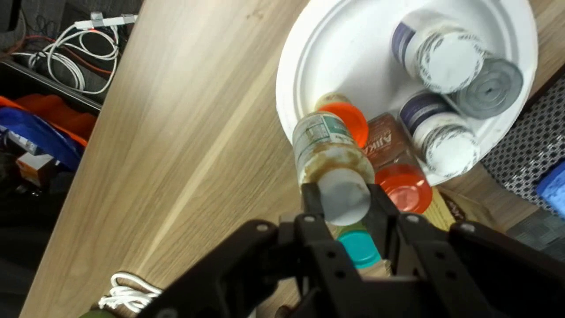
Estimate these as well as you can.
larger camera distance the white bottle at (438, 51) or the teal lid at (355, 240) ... the teal lid
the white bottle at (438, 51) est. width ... 43 millimetres
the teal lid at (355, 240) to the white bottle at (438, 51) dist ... 202 millimetres
